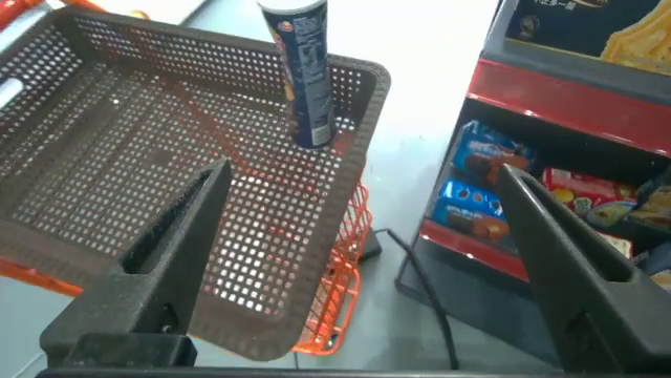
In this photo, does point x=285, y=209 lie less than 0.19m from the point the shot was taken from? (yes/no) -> No.
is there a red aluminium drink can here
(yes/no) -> No.
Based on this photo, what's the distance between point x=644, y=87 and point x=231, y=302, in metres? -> 0.466
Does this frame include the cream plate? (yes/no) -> No.
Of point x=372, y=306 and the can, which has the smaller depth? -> can
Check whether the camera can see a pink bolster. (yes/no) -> No.
